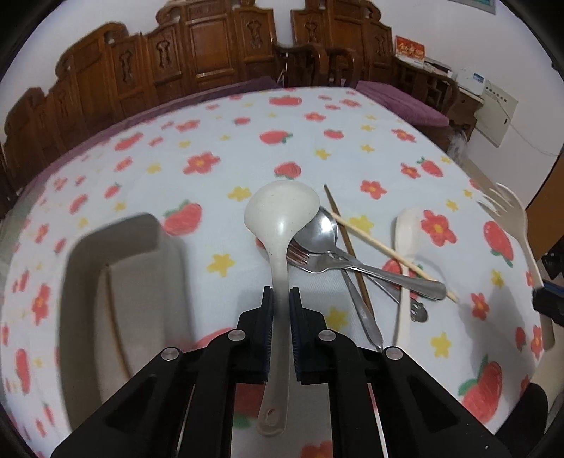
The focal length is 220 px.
Which of the metal spoon located at (317, 231) and pixel (366, 320) is at the front, depth-wise? Format: JSON -> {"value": "pixel (366, 320)"}
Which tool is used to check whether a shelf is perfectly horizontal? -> A spirit level
Depth ordering question: the strawberry cloth located at (247, 148) in front of pixel (267, 257) relative to the camera? Format: JSON -> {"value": false}
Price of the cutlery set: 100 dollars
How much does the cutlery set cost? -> The cutlery set costs 100 dollars.
Could you estimate how far the white ladle located at (282, 215) is from the camera, in cm? Round it. Format: JSON -> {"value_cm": 14}
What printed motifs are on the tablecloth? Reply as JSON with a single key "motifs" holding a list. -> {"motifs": ["strawberries", "red flowers", "yellow flowers"]}
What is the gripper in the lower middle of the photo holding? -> A white spoon
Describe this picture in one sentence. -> A black gripper holds a white utensil above a table with a patterned cloth, where more cutlery and a pale container sit, with carved wooden seating behind.
